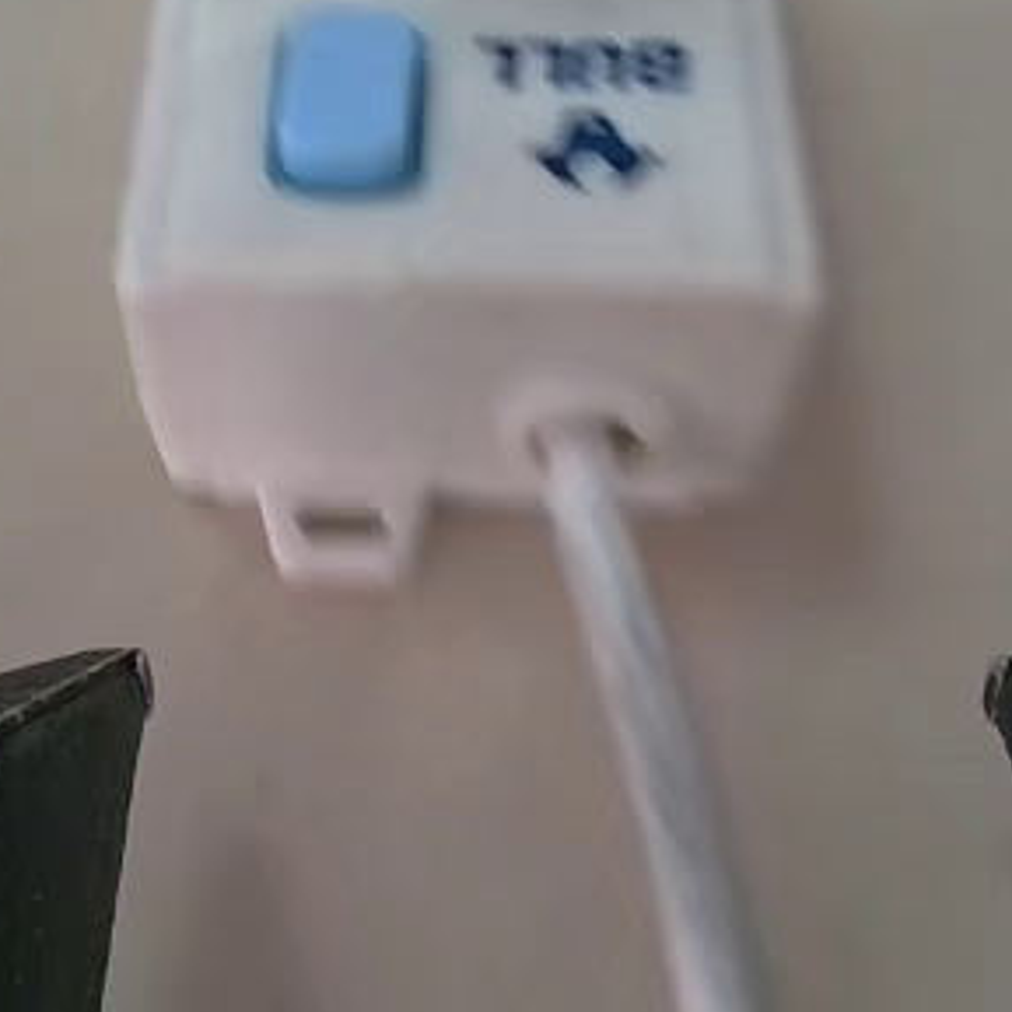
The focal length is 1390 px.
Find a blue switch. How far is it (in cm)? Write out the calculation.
Location: (351, 64)
Endpoints: (272, 98), (423, 105)
Size in the image = sqrt((423 - 272)^2 + (105 - 98)^2) = 151 px
Physical size: about 1.3 cm
Distance from the camera = focal length * physical size / size in the image = 1390 * 1.3 / 151 = 12.0 cm
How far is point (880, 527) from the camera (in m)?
0.146
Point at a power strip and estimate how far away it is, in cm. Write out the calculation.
Location: (569, 232)
Endpoints: (138, 154), (800, 154)
Size in the image = 800 - 138 = 662 px
Physical size: about 6.0 cm
Distance from the camera = focal length * physical size / size in the image = 1390 * 6.0 / 662 = 12.6 cm
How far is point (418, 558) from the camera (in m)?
0.145
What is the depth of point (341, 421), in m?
0.129
